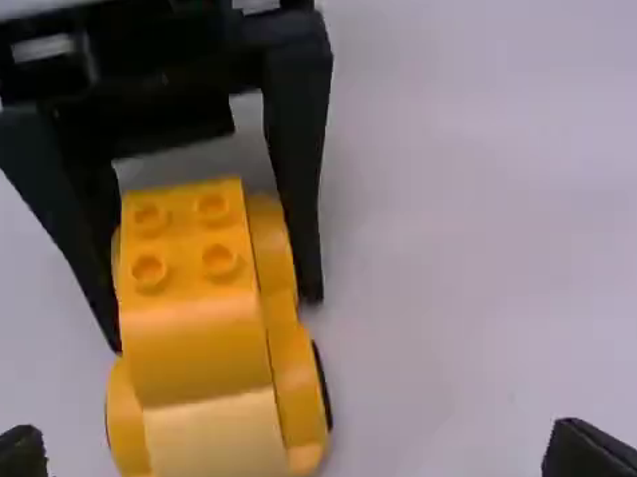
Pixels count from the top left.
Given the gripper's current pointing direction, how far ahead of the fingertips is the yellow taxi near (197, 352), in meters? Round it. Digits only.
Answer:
0.03
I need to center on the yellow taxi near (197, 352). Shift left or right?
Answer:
left
